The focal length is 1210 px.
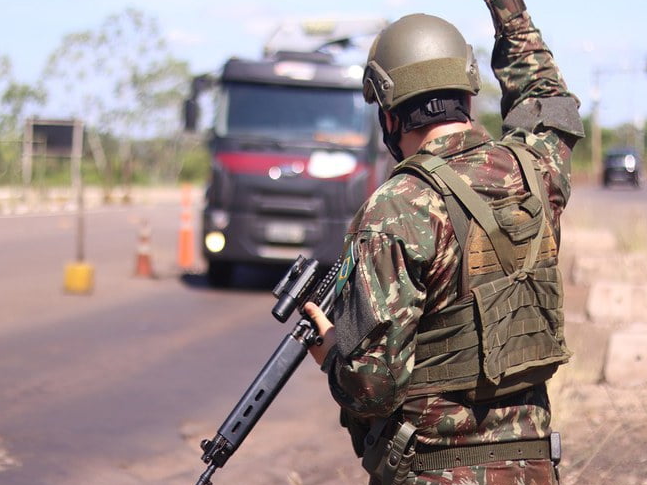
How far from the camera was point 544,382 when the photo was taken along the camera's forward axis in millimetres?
3046

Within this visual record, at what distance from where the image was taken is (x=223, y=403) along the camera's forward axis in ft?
26.0

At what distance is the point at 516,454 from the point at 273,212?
1127 cm

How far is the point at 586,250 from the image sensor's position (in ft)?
56.3

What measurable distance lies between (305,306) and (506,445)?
59 cm

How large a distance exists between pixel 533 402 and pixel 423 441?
1.09ft

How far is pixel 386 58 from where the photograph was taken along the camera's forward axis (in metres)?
2.97

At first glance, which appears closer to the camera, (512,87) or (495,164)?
(495,164)

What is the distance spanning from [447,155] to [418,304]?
386 millimetres

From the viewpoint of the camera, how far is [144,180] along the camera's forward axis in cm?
5667

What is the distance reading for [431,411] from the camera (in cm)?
283

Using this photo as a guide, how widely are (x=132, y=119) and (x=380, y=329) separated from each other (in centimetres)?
5708

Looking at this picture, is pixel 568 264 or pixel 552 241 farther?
pixel 568 264

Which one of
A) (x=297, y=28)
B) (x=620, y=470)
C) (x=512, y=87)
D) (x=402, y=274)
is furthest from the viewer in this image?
(x=297, y=28)

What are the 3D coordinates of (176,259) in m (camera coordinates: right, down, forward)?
(-2.37, 0.27, 19.42)

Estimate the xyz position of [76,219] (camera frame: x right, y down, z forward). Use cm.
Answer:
(-607, -57, 2957)

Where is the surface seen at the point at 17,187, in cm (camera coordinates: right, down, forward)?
(-891, -160, 3496)

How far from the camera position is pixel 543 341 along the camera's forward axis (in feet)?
9.76

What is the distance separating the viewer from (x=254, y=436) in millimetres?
7261

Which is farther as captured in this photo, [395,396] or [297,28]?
[297,28]

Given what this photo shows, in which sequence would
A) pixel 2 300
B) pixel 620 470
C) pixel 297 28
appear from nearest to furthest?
pixel 620 470
pixel 2 300
pixel 297 28

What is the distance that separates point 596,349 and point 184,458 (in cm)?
424

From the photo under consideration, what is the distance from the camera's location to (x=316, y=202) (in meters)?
14.0
